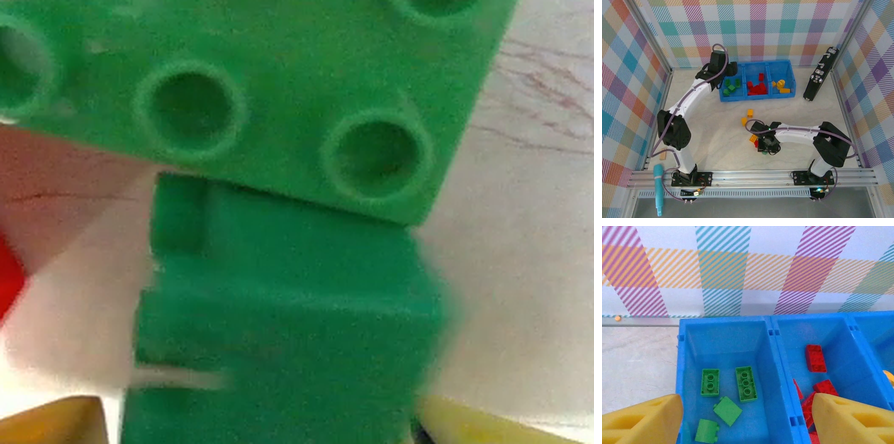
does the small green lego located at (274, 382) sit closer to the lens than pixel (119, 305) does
yes
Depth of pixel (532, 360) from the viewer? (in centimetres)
9.6
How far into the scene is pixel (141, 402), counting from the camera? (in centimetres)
5.8
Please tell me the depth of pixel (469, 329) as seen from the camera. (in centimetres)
9.4
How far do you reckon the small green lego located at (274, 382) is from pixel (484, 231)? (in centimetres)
4.1
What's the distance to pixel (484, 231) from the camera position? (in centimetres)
8.6
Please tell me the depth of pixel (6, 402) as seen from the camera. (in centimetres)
10.2
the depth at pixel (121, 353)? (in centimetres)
9.7
